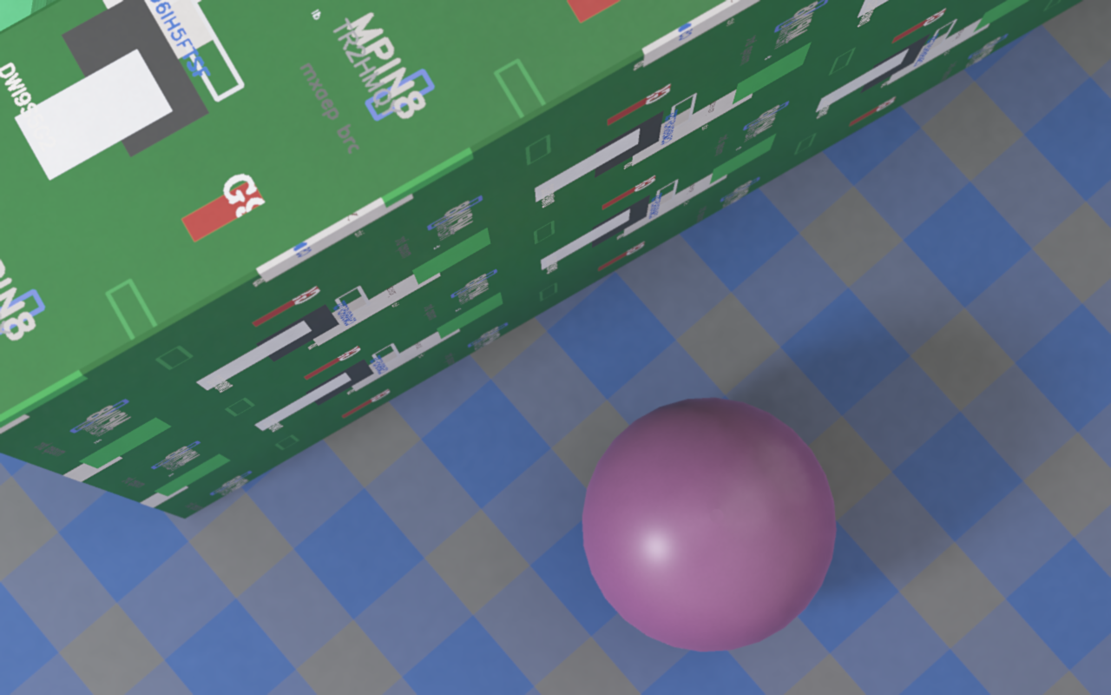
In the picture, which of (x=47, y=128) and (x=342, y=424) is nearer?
(x=47, y=128)

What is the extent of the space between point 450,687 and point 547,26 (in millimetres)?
214

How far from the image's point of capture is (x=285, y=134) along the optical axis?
33.0 cm

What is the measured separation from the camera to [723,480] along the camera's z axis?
451 mm

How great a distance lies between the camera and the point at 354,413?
498 millimetres

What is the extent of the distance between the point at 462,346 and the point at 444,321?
43 mm

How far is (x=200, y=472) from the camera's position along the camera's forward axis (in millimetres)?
459

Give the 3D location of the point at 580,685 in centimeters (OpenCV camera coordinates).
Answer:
(0.6, 8.0, 50.0)

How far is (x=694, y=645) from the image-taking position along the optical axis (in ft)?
1.528

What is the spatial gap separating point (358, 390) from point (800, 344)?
11.1 cm

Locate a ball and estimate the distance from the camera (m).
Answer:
(708, 524), 0.449 m

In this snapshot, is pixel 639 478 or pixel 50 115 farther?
pixel 639 478

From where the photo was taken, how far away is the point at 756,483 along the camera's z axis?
1.484 ft

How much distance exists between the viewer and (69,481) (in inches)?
20.02

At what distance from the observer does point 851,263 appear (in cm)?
51.4

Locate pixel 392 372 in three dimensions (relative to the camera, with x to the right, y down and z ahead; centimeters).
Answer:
(-3.6, 0.6, 47.5)

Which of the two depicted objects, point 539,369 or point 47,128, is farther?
point 539,369
